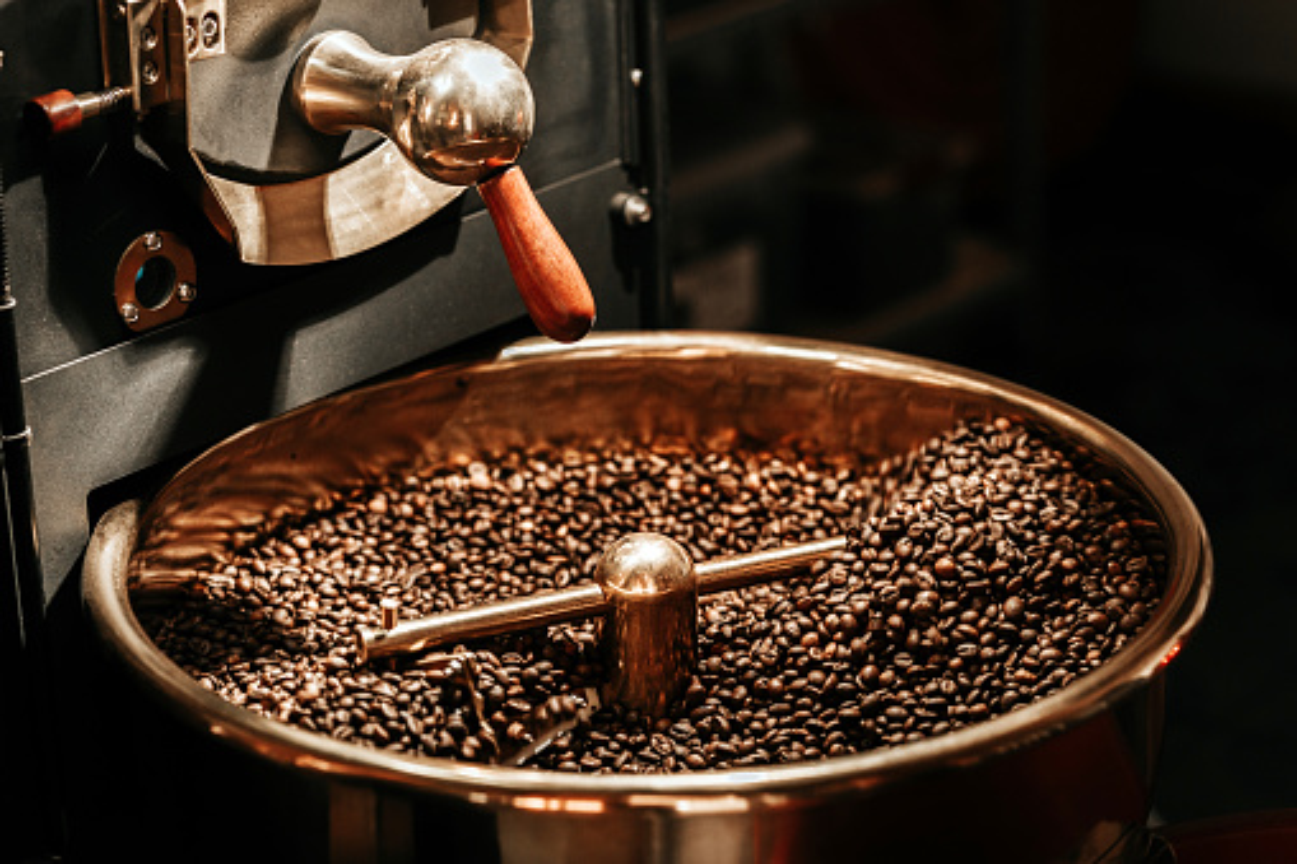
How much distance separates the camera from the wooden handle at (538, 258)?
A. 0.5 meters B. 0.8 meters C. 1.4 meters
C.
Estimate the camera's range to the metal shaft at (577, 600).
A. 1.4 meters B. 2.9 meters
A.
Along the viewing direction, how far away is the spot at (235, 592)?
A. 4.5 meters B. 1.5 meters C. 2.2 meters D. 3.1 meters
B.
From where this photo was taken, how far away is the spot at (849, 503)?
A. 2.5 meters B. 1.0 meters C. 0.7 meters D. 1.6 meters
D.
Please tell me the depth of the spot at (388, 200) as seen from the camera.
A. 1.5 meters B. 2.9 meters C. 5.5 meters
A.
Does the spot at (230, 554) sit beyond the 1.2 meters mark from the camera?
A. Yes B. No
A.
